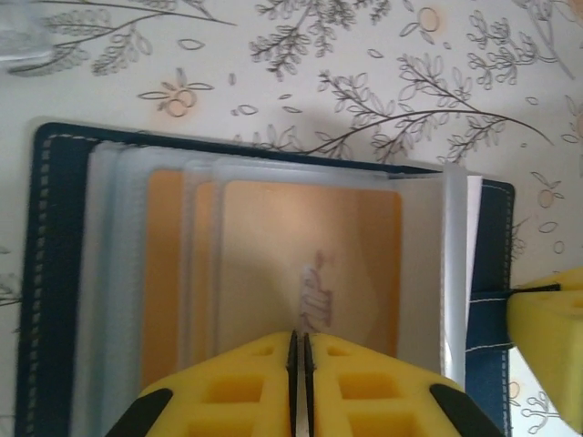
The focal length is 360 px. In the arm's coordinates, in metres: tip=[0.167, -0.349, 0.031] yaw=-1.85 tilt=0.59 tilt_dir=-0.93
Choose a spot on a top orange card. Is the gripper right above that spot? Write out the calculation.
Top orange card: at (310, 246)
Where the gripper would land: (280, 331)
Offset right in the picture ≈ 0.006 m
Offset up in the picture ≈ 0.027 m
Picture right, in the arm's axes = (cos(yaw), sin(yaw)) = (cos(-1.85), sin(-1.85)) = (-0.276, -0.961)
Picture up, in the arm's axes = (-sin(yaw), cos(yaw)) = (0.961, -0.276)
Move = offset right · picture right + offset up · picture up = 0.006 · (-0.276, -0.961) + 0.027 · (0.961, -0.276) = (0.024, -0.013) m
Target = tip + move = (0.167, -0.349) + (0.024, -0.013) = (0.191, -0.362) m
Distance to move = √(0.024² + (-0.013)²) = 0.027 m
Lined up (within 0.02 m)? 0.027 ≥ 0.02, so no
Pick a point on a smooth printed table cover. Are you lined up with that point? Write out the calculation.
Smooth printed table cover: at (365, 55)
Where the gripper would land: (280, 331)
Offset right in the picture ≈ 0.030 m
Offset up in the picture ≈ 0.090 m
Picture right, in the arm's axes = (cos(yaw), sin(yaw)) = (cos(-1.85), sin(-1.85)) = (-0.276, -0.961)
Picture up, in the arm's axes = (-sin(yaw), cos(yaw)) = (0.961, -0.276)
Move = offset right · picture right + offset up · picture up = 0.030 · (-0.276, -0.961) + 0.090 · (0.961, -0.276) = (0.078, -0.054) m
Target = tip + move = (0.167, -0.349) + (0.078, -0.054) = (0.245, -0.403) m
Distance to move = √(0.078² + (-0.054)²) = 0.095 m
Lined up (within 0.02 m)? 0.095 ≥ 0.02, so no
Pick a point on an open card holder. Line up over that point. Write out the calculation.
Open card holder: at (50, 273)
Where the gripper would land: (280, 331)
Offset right in the picture ≈ -0.060 m
Offset up in the picture ≈ 0.021 m
Picture right, in the arm's axes = (cos(yaw), sin(yaw)) = (cos(-1.85), sin(-1.85)) = (-0.276, -0.961)
Picture up, in the arm's axes = (-sin(yaw), cos(yaw)) = (0.961, -0.276)
Move = offset right · picture right + offset up · picture up = -0.060 · (-0.276, -0.961) + 0.021 · (0.961, -0.276) = (0.037, 0.052) m
Target = tip + move = (0.167, -0.349) + (0.037, 0.052) = (0.204, -0.297) m
Distance to move = √(0.037² + 0.052²) = 0.064 m
Lined up before the move (within 0.02 m)? 0.064 ≥ 0.02, so no
